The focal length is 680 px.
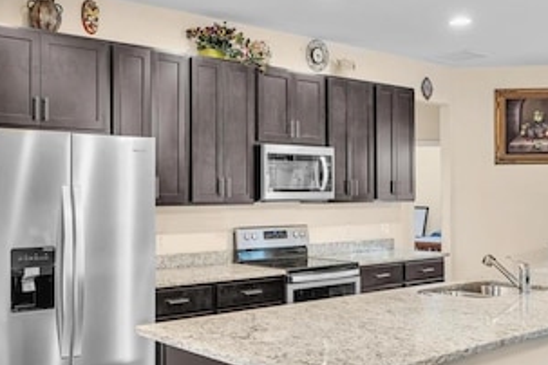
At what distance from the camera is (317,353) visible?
2180 mm

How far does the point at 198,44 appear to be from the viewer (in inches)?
194

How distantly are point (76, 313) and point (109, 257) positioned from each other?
34cm

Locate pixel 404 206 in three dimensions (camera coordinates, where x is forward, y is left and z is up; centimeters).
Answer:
(664, -125, -24)

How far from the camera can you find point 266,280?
4.52m

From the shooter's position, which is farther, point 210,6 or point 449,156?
point 449,156

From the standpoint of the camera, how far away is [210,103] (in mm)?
4776

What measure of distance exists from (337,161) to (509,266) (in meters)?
2.56

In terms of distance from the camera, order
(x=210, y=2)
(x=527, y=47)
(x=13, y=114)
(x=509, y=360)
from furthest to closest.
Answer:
(x=527, y=47) > (x=210, y=2) > (x=13, y=114) > (x=509, y=360)

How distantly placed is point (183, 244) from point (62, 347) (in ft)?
5.25

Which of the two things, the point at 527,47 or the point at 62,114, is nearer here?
the point at 62,114

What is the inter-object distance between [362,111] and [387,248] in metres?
1.42

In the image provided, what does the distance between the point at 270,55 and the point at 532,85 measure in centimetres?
312

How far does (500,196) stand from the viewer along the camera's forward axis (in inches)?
282

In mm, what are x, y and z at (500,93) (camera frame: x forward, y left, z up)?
(7127, -2288, 900)

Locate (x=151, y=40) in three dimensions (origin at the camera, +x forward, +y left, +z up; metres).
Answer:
(4.74, 0.86, 0.98)

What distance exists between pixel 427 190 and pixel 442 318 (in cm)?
797

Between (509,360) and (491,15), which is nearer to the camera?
(509,360)

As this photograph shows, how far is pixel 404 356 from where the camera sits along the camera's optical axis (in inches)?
84.5

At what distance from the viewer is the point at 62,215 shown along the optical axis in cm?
342

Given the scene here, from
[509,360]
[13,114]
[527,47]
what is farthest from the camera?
[527,47]

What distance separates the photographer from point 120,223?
144 inches

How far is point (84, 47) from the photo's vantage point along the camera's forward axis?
4072 millimetres
